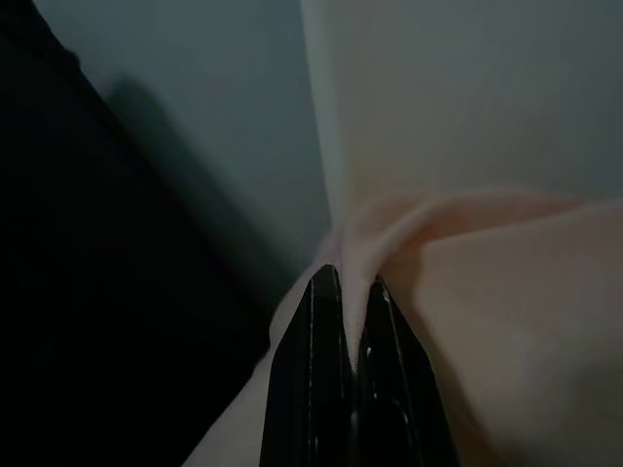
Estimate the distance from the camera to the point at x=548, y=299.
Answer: That's 3.4 inches.
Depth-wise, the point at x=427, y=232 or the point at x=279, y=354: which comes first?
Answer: The nearer one is the point at x=279, y=354.
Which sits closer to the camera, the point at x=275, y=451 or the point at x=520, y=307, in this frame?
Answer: That would be the point at x=275, y=451.
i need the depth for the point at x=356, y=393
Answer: Somewhere near 2.6 inches.
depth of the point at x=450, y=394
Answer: Somewhere near 3.1 inches.
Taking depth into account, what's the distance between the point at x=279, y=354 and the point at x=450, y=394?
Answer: 1.4 inches
